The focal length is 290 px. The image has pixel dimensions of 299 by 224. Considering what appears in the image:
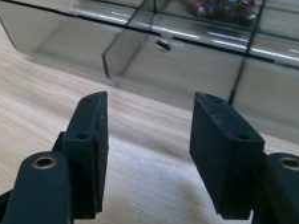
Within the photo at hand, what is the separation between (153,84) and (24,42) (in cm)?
7.4

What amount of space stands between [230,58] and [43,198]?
0.252 ft

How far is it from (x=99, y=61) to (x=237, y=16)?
0.293 ft

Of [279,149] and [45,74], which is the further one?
[45,74]

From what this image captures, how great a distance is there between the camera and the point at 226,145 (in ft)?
0.241

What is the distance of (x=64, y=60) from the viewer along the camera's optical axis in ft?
0.503

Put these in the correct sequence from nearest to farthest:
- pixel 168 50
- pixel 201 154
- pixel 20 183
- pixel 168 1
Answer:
1. pixel 20 183
2. pixel 201 154
3. pixel 168 50
4. pixel 168 1

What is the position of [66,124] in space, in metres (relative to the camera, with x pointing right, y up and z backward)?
(-0.041, -0.006, -0.139)

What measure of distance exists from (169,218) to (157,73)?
61 millimetres

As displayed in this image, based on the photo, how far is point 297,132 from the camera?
0.131m

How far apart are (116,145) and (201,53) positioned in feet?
0.185

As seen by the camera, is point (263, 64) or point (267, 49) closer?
point (263, 64)

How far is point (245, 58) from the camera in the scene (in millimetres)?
100

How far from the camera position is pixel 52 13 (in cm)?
12.0

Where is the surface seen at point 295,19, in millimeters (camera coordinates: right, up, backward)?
(88, 57, -180)

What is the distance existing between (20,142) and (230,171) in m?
0.102

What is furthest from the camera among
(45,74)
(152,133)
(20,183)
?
(45,74)

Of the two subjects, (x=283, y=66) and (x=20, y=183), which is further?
(x=283, y=66)

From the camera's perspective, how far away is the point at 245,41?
0.168 m

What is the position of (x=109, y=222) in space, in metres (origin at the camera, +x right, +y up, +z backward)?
(-0.016, -0.043, -0.112)

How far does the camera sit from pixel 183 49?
0.108 m

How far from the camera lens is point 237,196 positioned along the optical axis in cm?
7.6

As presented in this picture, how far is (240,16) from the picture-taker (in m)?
0.175
